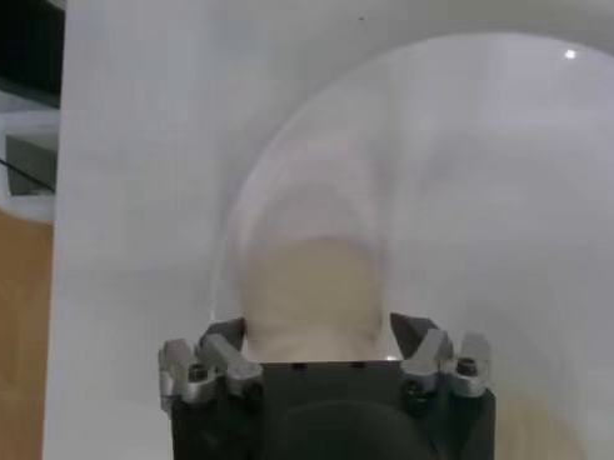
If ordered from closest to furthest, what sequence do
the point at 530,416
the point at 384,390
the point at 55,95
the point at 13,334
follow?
the point at 384,390 → the point at 530,416 → the point at 55,95 → the point at 13,334

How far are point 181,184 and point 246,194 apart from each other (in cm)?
5.7

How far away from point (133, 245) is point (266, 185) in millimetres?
101

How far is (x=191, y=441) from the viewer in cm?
12.6

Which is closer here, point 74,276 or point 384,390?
point 384,390

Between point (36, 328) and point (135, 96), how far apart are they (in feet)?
3.40

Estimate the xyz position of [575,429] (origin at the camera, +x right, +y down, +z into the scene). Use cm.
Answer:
(15.9, 11.8, 23.8)

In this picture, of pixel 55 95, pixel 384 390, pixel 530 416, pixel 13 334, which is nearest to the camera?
pixel 384 390

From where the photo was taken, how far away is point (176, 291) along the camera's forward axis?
26.5 centimetres

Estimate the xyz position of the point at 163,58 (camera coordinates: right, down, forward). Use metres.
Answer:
(-0.097, -0.116, 0.279)

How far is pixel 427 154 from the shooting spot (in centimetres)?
25.2

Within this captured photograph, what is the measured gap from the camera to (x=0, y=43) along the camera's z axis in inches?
25.76

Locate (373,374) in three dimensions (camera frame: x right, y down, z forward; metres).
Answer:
(0.025, 0.055, 0.156)

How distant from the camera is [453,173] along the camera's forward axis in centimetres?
25.2

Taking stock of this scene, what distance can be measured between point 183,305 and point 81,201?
98 millimetres

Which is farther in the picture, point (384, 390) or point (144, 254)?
point (144, 254)

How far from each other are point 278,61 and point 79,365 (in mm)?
237

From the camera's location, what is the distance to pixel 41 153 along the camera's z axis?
0.87 meters

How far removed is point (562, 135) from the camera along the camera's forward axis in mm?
247

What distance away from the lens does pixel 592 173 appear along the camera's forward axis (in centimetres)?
24.6

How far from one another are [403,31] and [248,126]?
0.12 metres

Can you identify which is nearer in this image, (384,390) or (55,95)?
(384,390)

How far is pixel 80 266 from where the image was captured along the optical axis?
0.887ft
